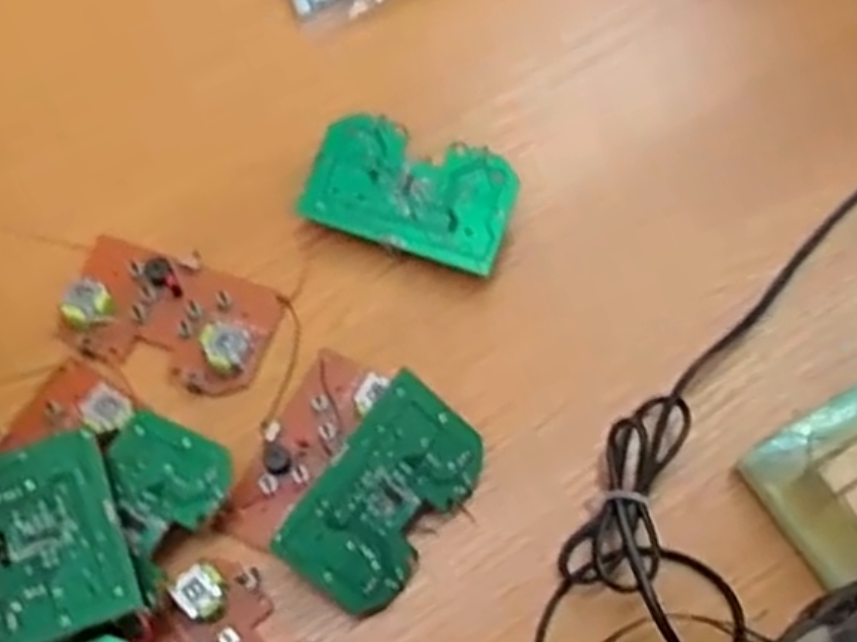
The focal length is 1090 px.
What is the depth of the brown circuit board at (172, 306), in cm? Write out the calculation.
Opposite edges: (66, 289), (263, 356)
True size ≈ 9.1 cm
Apparent size = √((263 − 66)² + (356 − 289)²) = 208 px
Depth = focal length × true size / apparent size = 1090 × 9.1 / 208 = 47.7 cm
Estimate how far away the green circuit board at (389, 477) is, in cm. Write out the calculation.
Opposite edges: (453, 409), (316, 590)
True size ≈ 9.2 cm
Apparent size = √((453 − 316)² + (590 − 409)²) = 227 px
Depth = focal length × true size / apparent size = 1090 × 9.2 / 227 = 44.2 cm
